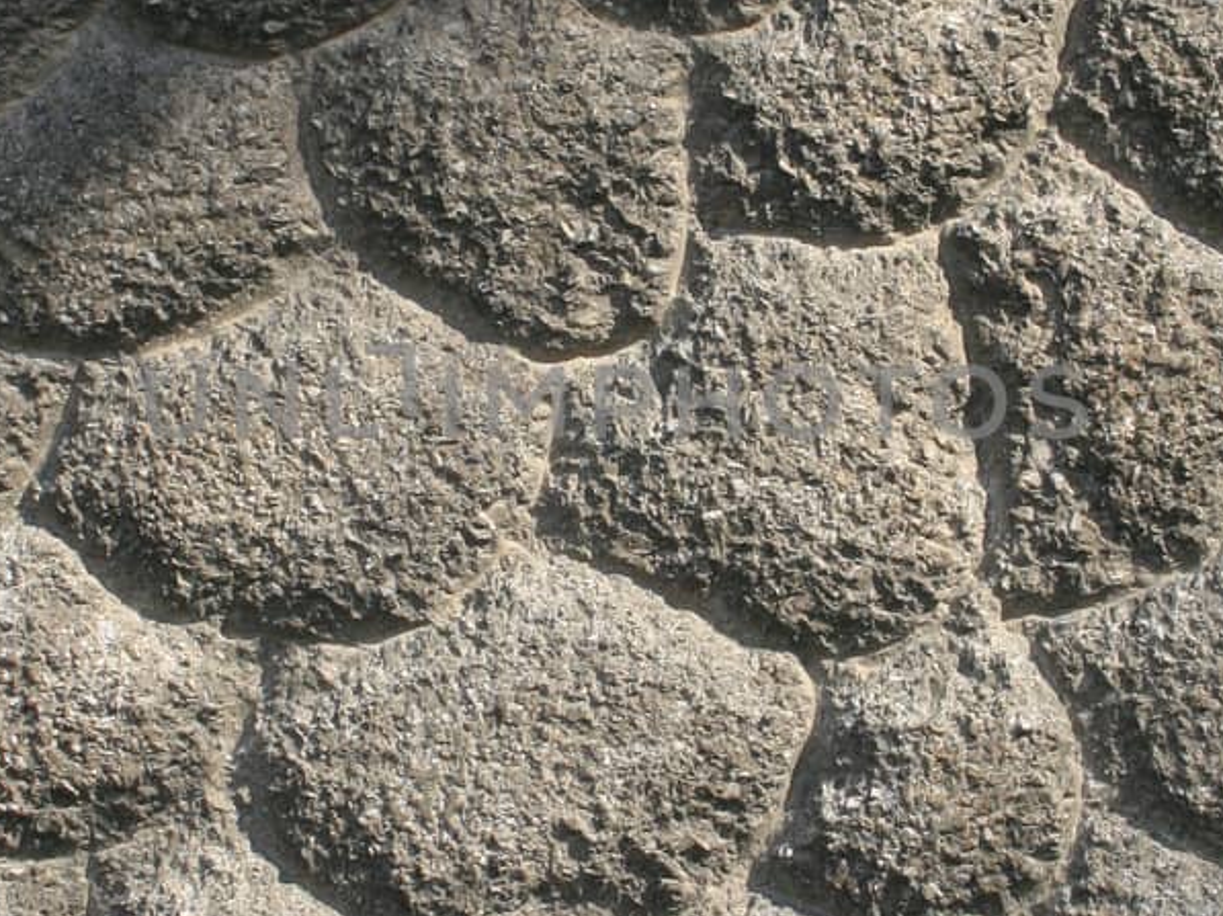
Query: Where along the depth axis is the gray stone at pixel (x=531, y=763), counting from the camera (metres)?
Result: roughly 1.42 metres
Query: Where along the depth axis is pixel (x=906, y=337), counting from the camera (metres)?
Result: roughly 1.43 metres
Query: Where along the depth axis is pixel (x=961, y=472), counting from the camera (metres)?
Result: roughly 1.43 metres
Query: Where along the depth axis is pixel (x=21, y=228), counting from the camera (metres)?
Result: roughly 1.42 metres
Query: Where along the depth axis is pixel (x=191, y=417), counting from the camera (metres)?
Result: roughly 1.43 metres
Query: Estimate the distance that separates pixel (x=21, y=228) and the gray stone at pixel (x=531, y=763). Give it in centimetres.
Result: roughly 26 centimetres
